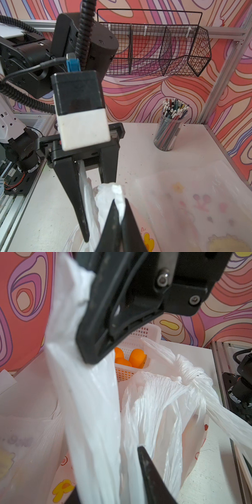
Projected onto the approach axis, the distance from the fingertips to the knot near (193, 378) comes to 131 mm.
Lining my fingers up with the knot near (193, 378) takes a sideways move of 115 mm to the right.
